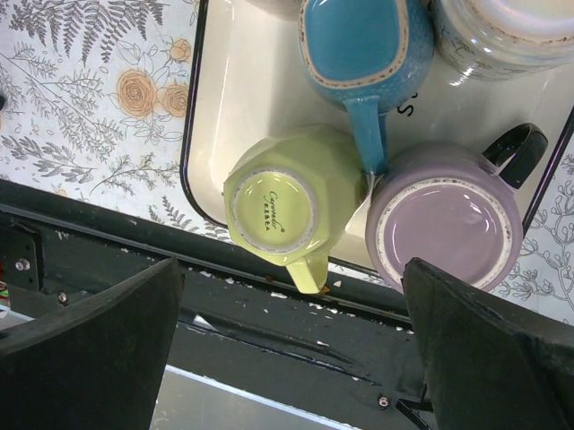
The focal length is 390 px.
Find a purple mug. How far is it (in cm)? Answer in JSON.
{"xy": [442, 215], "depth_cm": 20.8}
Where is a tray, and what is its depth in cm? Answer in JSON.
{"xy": [257, 100], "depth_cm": 30.3}
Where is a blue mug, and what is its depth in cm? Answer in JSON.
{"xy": [365, 38], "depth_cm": 17.7}
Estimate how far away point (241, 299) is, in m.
0.37
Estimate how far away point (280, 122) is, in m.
0.30
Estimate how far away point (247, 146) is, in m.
0.32
